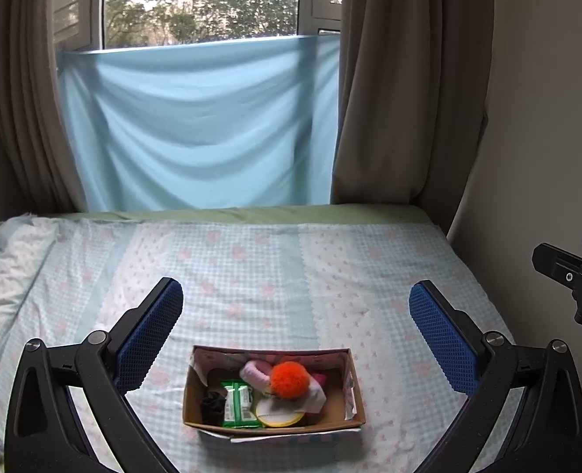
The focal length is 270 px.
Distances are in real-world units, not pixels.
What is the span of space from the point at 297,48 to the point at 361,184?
57.5 centimetres

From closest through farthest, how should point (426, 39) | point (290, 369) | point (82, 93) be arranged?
1. point (290, 369)
2. point (426, 39)
3. point (82, 93)

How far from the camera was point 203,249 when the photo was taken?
825 mm

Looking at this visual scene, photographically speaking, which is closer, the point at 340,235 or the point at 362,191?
the point at 340,235

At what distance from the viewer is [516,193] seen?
664 millimetres

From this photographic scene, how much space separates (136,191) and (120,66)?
23.36 inches

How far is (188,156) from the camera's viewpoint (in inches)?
41.52

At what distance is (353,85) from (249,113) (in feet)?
1.397

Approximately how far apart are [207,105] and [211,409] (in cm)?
99.0

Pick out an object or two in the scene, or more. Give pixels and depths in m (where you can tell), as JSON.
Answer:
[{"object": "bed", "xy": [253, 269], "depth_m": 0.776}, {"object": "wall", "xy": [561, 111]}, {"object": "light blue cloth", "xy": [201, 129], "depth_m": 0.984}, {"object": "orange pom-pom", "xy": [289, 380], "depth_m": 0.432}, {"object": "small open cardboard box", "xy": [352, 392], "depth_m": 0.439}, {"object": "green packet", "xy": [237, 403], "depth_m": 0.447}]

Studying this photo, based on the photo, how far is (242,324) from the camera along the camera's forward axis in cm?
64.1

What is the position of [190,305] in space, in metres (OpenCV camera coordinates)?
(-0.266, 0.188, 0.669)

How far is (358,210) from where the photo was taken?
100.2 centimetres

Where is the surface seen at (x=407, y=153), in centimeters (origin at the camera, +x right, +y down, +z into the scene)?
(41.6, -28.6, 86.4)

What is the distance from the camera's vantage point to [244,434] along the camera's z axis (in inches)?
14.58

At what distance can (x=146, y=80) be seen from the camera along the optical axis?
82.1 cm

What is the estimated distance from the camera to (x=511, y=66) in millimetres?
531

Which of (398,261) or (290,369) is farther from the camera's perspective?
(398,261)
